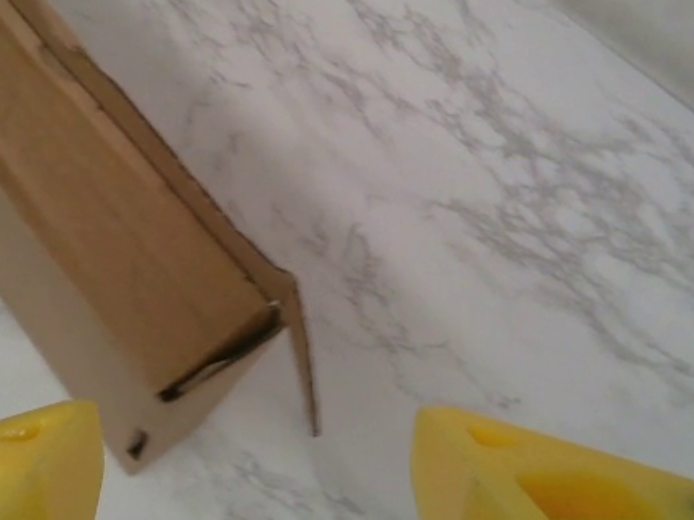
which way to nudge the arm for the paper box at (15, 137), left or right left
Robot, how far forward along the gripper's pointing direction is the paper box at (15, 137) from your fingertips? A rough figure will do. 0.14 m
